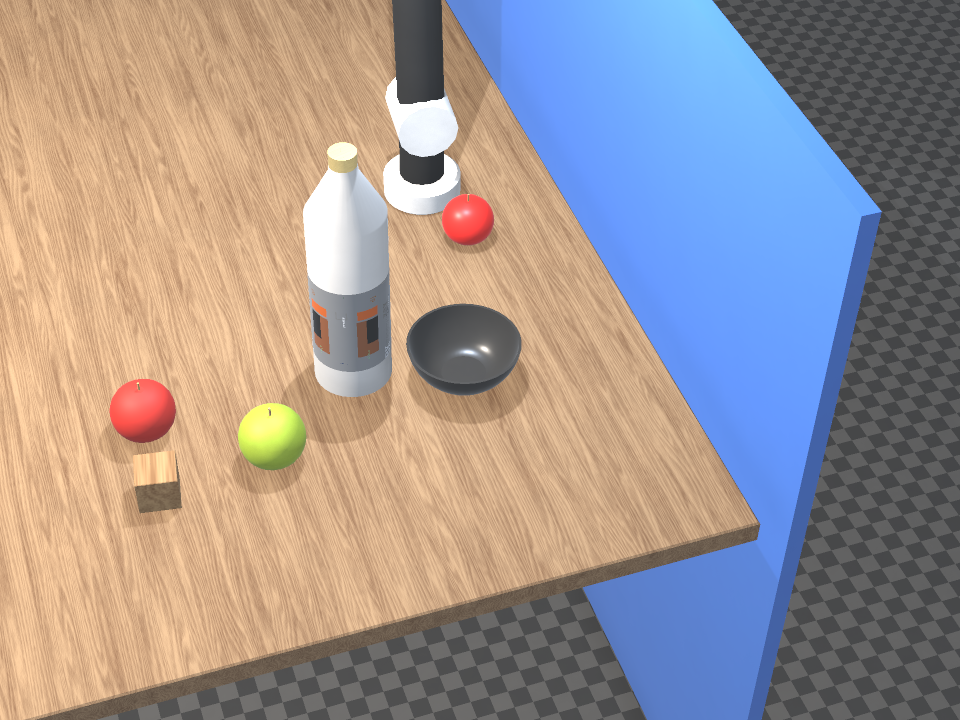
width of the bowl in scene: 0.13 m.
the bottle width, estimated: 0.09 m.
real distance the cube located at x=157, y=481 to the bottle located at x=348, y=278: 0.29 m.
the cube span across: 0.05 m.
